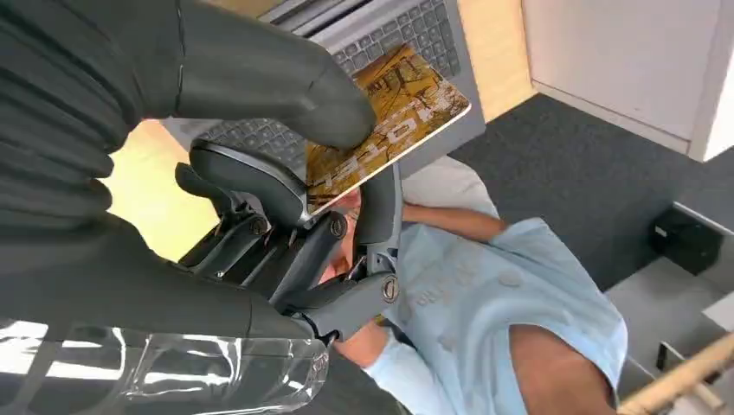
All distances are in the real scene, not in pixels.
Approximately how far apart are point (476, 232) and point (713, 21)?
1.917ft

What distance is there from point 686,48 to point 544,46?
19.8 centimetres

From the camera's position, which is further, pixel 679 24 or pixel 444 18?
pixel 444 18

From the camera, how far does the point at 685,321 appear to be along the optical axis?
2.56 meters

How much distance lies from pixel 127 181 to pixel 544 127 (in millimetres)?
1863

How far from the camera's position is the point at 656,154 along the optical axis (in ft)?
7.52

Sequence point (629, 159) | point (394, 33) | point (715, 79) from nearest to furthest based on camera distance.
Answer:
point (715, 79), point (394, 33), point (629, 159)

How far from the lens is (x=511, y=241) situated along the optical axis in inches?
31.96

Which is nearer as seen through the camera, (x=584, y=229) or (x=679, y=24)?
(x=679, y=24)

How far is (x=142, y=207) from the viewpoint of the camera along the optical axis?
465mm

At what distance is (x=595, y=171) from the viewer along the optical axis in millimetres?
2181

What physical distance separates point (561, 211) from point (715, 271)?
4.342ft

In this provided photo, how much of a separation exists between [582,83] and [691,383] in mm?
2563

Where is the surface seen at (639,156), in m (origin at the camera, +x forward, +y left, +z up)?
(2.240, -1.642, 0.327)

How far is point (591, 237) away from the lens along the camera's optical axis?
2563mm

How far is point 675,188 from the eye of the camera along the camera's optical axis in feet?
8.51

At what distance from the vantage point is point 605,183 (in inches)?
89.57

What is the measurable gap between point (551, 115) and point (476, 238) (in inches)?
50.66

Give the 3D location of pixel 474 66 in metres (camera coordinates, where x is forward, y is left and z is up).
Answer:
(0.526, -0.151, 0.203)

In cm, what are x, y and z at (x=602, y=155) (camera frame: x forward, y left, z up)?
(211.8, -133.7, 31.4)

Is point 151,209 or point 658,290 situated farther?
point 658,290

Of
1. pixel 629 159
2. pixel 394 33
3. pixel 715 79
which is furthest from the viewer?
pixel 629 159

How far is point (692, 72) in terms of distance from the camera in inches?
13.00
